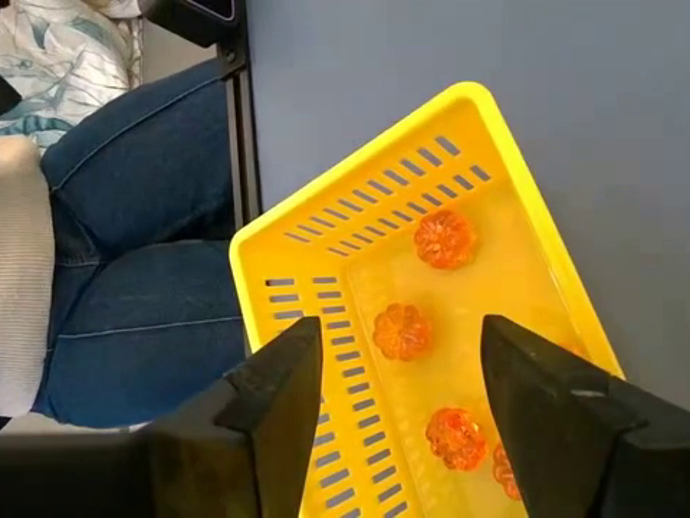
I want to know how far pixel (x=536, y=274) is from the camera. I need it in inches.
6.7 in
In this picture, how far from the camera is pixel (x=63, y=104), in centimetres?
162.5 cm
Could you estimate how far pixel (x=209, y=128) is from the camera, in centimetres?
53.4 cm
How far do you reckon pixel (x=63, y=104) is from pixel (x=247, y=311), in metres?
1.800 m
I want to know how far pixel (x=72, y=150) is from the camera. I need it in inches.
23.6 in
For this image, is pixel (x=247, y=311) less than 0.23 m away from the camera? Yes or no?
Yes
